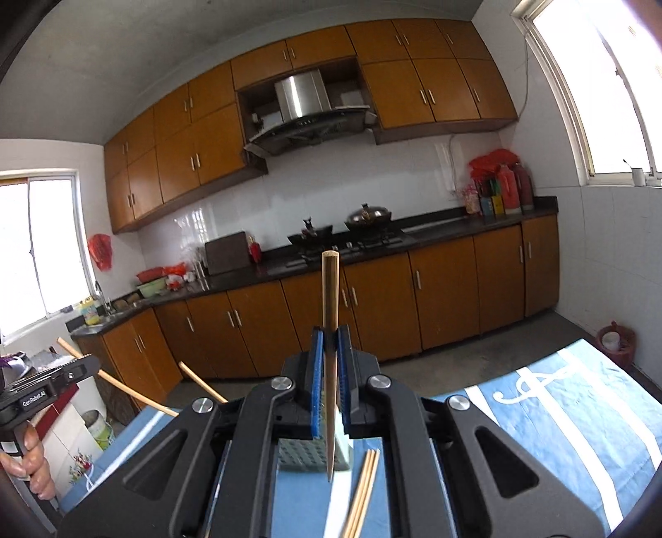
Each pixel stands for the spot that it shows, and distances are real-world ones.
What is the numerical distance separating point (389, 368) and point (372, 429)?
62.17 inches

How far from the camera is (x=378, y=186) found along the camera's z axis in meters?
1.807

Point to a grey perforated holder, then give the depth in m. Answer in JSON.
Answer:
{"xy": [315, 455], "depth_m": 0.308}

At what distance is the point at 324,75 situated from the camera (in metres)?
1.481

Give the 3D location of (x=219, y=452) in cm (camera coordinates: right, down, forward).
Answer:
(-3.4, 5.7, 5.8)

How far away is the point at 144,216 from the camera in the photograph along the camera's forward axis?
5.530ft

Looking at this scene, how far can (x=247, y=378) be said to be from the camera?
1725 millimetres

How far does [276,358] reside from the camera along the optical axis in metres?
1.575

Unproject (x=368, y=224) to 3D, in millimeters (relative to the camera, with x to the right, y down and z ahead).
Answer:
(229, -264, 1513)

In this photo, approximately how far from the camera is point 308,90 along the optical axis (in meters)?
1.410

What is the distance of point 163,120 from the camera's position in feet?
4.814

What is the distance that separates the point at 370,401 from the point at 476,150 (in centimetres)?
219.3

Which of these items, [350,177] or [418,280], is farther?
[350,177]

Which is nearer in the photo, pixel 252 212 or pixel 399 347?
pixel 399 347

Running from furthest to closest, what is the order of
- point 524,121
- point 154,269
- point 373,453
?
1. point 154,269
2. point 524,121
3. point 373,453

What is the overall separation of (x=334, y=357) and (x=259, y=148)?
1.721 metres

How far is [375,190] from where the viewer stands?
1.815 metres

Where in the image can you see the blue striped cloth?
[559,414]

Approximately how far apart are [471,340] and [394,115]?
154.5 centimetres
